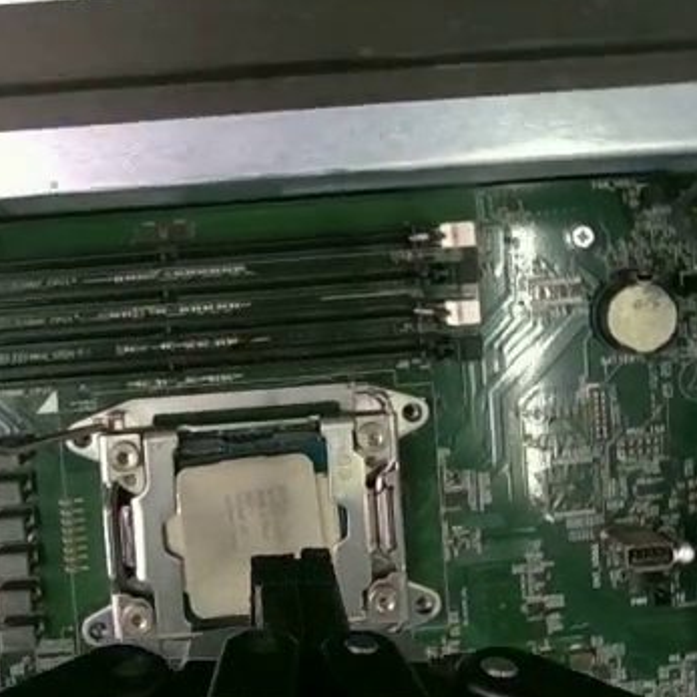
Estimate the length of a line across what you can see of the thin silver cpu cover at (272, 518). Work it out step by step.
True size ≈ 8.3 cm
Opposite edges: (104, 533), (400, 508)
Apparent size = sqrt((400 - 104)^2 + (533 - 508)^2) = 297 px
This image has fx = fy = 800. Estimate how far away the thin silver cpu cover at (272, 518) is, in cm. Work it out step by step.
Depth = focal length * true size / apparent size = 800 * 8.3 / 297 = 22.4 cm
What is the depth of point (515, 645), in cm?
23.0
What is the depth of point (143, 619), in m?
0.222
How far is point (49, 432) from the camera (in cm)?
22.6
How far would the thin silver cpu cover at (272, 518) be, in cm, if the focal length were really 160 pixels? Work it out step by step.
Depth = focal length * true size / apparent size = 160 * 8.3 / 297 = 4.5 cm
